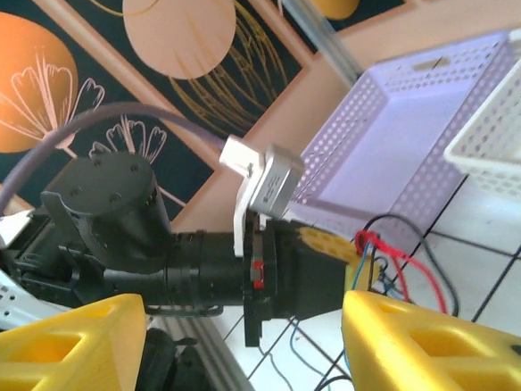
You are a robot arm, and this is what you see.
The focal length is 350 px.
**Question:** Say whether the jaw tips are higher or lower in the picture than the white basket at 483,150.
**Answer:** Lower.

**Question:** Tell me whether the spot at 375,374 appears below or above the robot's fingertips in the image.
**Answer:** Below.

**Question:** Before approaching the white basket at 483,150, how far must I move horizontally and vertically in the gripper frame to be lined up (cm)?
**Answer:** 29cm to the right; 8cm down.

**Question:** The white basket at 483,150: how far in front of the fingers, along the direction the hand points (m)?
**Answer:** 0.31m.

